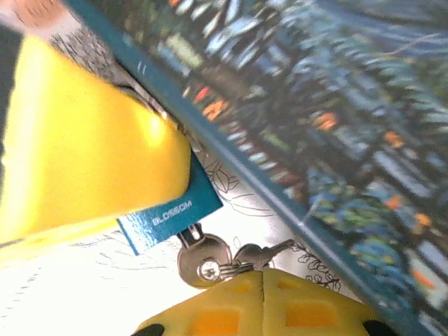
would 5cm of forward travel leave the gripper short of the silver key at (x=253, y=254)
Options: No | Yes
No
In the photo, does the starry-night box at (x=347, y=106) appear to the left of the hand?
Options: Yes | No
No
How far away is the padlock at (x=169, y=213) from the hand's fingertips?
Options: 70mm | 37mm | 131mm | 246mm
37mm
